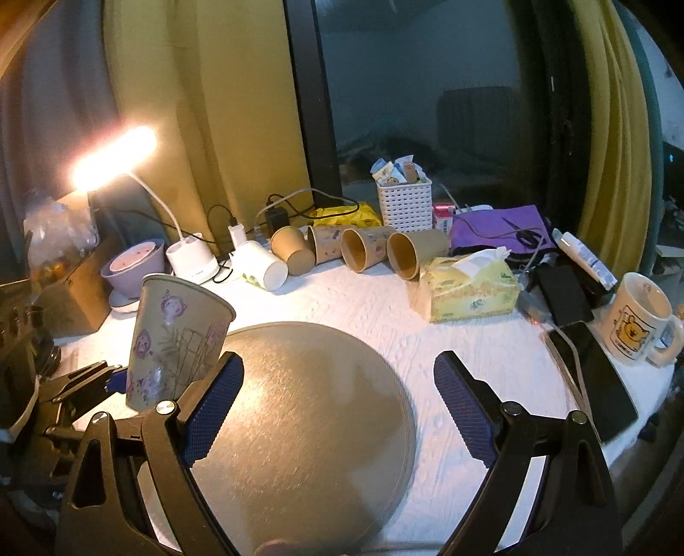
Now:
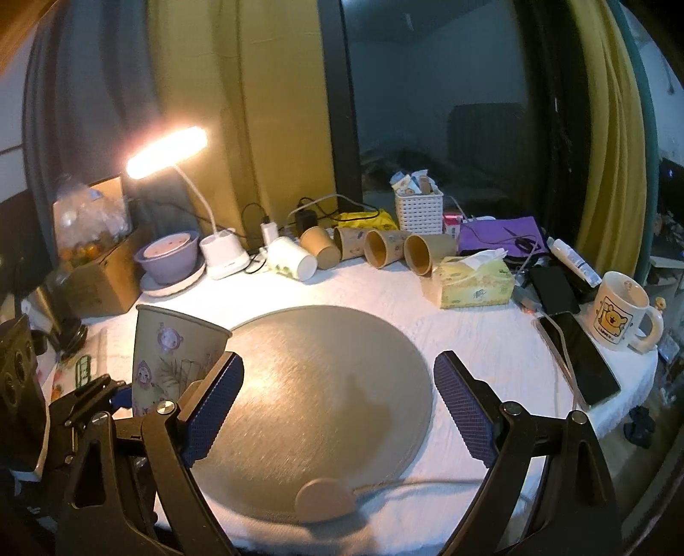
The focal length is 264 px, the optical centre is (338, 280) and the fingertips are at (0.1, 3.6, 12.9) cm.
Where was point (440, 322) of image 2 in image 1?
[429, 340]
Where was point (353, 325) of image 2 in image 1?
[327, 345]
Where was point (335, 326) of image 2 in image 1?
[308, 346]
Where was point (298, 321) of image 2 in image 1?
[266, 340]
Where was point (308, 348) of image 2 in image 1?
[281, 371]
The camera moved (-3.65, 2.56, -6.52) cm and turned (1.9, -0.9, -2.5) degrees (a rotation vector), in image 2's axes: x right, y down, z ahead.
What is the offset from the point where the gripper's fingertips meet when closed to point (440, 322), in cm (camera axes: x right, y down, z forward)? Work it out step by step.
Match in image 1: (429, 340)
Lens distortion: small
Without the rotation = (429, 340) rotated by (-1.9, 0.9, 2.5) degrees = (432, 354)
Shift in y = 354 - 322 = 32 px
Pixels from centre = 354 - 280 = 74 px
Depth = (focal length · move down - pixels from centre · move ahead) / shift = (264 · 2.56 - 74 · (-6.52)) / 32 = (675.84 - (-482.48)) / 32 = 1158.32 / 32 = 36.2 cm
Right of the camera ≈ 14.9 cm
Down from the camera ≈ 6.1 cm
From the fingertips = (right, down, depth) - fingertips = (14.9, 6.1, 36.2) - (0.1, 3.6, 12.9) = (14.8, 2.5, 23.3) cm
Between the fingers? no
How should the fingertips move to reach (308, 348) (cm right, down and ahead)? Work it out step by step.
Match in image 1: (281, 371)
Lens distortion: too large to triangulate
Depth by eye ≈ 33.8 cm
Right of the camera ≈ -3.9 cm
Down from the camera ≈ 9.0 cm
From the fingertips = (right, down, depth) - fingertips = (-3.9, 9.0, 33.8) - (0.1, 3.6, 12.9) = (-4.0, 5.4, 20.9) cm
Between the fingers? no
